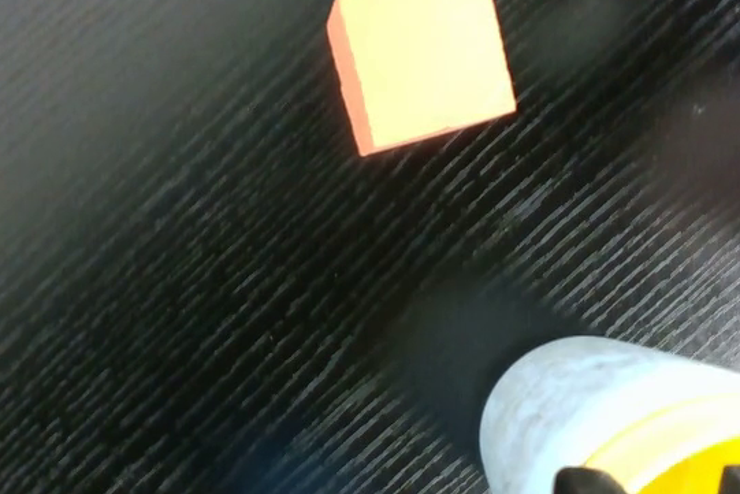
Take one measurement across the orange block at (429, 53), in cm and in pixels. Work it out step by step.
Physical size ≈ 4.6 cm
Edge pixels: (340, 76), (499, 36)
Apparent size = √((499 − 340)² + (76 − 36)²) = 164 px
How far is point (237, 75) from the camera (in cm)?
24.9
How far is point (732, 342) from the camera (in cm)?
26.9
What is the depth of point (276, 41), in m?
0.25
